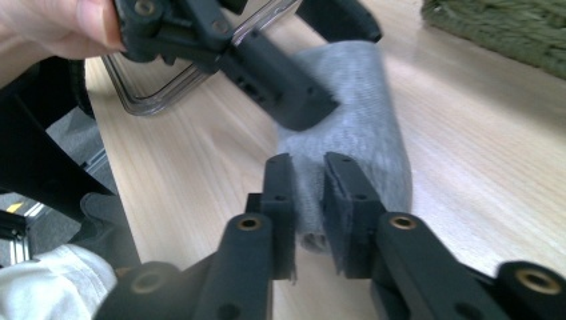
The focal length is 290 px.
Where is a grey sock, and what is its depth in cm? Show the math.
Position in the image: (358, 132)
Opposite edges: (292, 156), (397, 130)
Size in pixels = sqrt((397 - 292)^2 + (156 - 130)^2) = 108 px
True size ≈ 3.4 cm
Distance = focal length * true size / size in pixels = 290 * 3.4 / 108 = 9.1 cm
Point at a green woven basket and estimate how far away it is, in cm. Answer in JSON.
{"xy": [517, 27], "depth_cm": 12.1}
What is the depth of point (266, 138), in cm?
16.1
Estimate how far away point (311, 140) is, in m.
0.094
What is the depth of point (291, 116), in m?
0.093
